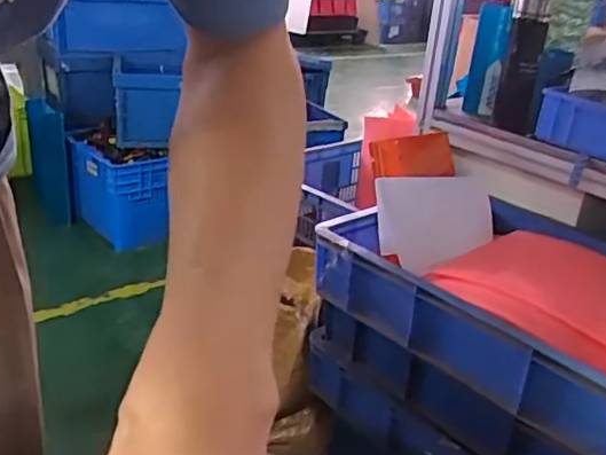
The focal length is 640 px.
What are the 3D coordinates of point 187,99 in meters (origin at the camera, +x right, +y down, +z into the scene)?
(-0.062, -0.069, 0.347)

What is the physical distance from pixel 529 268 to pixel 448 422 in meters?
0.290

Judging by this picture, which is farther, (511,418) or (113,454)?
(511,418)

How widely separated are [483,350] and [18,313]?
0.523m

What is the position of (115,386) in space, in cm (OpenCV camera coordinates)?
(-50.1, 42.6, 172.6)

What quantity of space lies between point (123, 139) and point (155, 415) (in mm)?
1914

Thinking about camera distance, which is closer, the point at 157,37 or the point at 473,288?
the point at 473,288

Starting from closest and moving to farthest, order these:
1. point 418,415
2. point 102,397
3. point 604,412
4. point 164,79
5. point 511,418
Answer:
1. point 604,412
2. point 511,418
3. point 418,415
4. point 102,397
5. point 164,79

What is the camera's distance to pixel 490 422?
856 millimetres

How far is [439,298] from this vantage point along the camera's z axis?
0.827 metres

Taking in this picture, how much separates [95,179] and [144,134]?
0.739 feet

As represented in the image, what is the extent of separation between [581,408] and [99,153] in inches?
67.27

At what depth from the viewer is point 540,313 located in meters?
0.962

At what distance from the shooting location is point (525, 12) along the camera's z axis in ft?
3.250

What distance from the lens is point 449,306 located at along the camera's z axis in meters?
0.821

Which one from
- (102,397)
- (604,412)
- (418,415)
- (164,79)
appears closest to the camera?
(604,412)

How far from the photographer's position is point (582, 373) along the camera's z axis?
724mm

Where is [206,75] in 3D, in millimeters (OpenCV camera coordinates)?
(-51, -81, 343)

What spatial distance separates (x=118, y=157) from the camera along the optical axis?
205.4cm

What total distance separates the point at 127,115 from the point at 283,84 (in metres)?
1.802

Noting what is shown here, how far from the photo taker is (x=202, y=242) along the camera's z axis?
0.272 metres

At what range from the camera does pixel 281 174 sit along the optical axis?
0.315 m

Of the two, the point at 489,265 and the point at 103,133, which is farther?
the point at 103,133
